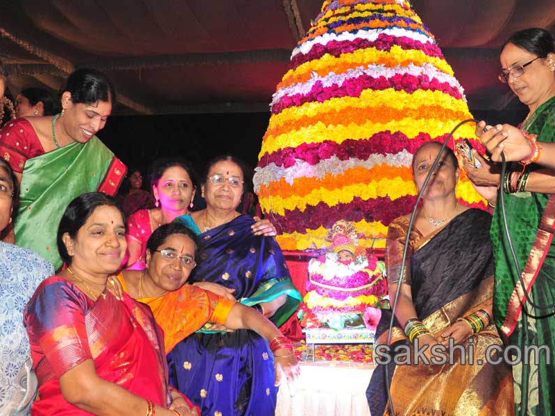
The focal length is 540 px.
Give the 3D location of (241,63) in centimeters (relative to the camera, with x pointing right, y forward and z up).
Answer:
(-52, 795, 212)

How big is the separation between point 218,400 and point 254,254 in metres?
0.78

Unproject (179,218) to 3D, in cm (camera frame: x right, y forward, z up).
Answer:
(-57, 317, -6)

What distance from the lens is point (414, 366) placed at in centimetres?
249

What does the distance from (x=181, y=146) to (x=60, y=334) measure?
26.8 feet

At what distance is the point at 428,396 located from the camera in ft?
7.91

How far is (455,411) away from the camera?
2.34 m

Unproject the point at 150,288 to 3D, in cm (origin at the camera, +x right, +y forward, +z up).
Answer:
(-61, 261, -39)

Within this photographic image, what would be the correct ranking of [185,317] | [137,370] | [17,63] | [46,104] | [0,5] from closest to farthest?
[137,370], [185,317], [46,104], [0,5], [17,63]

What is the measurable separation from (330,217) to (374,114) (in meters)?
0.80

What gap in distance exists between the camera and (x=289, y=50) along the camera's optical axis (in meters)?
7.65

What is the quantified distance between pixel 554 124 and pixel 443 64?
7.50 feet

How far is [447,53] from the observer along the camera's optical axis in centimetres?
748

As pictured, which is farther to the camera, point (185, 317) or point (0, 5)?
point (0, 5)

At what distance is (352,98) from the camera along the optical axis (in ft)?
13.1

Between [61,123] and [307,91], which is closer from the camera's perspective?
[61,123]

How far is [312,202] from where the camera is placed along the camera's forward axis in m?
4.02

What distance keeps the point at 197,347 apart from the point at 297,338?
0.96 m

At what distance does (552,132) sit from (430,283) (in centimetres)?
95

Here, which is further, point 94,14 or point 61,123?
point 94,14

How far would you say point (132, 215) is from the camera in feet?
10.9

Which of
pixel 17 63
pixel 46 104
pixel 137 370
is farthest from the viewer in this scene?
pixel 17 63

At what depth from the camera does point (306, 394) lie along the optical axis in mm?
2694
